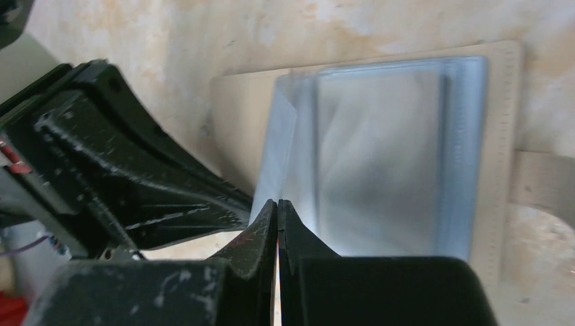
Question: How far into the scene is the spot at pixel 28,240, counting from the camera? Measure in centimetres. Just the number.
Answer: 51.6

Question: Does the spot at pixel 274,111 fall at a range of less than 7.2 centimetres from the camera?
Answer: no

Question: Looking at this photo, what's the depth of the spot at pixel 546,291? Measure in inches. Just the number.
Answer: 4.6

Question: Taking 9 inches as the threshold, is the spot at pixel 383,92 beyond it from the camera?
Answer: no

